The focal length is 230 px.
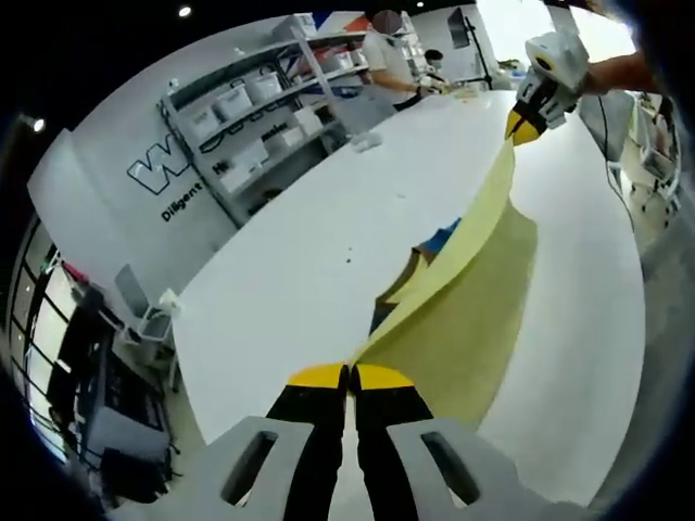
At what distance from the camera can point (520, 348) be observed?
8.65 inches

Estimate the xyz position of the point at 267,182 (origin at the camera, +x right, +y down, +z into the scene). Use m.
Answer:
(-0.949, -0.869, 2.383)

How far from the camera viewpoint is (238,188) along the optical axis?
1732mm

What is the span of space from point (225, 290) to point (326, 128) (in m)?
2.18

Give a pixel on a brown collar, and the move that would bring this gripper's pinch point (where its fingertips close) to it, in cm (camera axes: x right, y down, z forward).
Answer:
[418,261], offset (11.7, -4.9, 26.1)

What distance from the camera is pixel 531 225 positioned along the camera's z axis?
327 mm

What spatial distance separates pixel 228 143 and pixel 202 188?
0.56 metres

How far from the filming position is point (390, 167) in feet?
2.30

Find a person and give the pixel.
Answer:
(391,54)

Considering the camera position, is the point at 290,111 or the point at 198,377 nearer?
the point at 198,377

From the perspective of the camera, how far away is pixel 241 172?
176.7 cm

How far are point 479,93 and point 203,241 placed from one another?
9.437 ft

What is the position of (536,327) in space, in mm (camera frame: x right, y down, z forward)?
(247, 90, 225)

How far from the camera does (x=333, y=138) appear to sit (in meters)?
2.60

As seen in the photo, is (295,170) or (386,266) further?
(295,170)

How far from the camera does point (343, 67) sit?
2.10 metres

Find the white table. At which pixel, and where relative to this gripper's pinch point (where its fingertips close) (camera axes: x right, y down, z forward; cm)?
(315, 228), offset (-9.4, -13.4, 48.2)

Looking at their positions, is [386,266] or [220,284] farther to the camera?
[220,284]

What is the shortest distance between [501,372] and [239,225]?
8.708 ft

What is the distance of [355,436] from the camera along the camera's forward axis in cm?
22.9
